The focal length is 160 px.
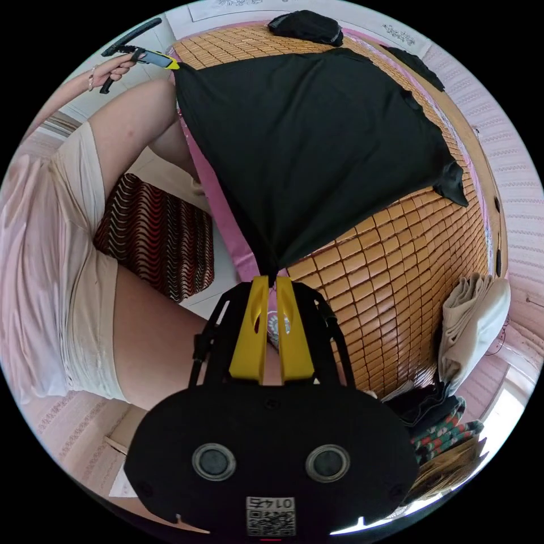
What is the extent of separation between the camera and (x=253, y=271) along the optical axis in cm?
37.3

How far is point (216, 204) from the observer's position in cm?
34.4
